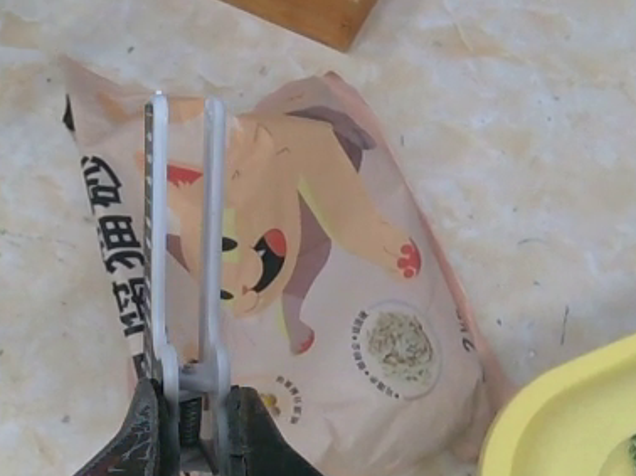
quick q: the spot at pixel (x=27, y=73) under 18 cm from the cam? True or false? False
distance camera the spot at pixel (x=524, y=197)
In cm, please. About 44.3 cm
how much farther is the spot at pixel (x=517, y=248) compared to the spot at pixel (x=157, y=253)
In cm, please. About 27.9 cm
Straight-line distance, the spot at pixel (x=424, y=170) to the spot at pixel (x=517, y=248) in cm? About 7.5 cm
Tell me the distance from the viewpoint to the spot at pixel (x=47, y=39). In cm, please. About 45.7 cm
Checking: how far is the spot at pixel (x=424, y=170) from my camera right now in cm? About 44.3 cm
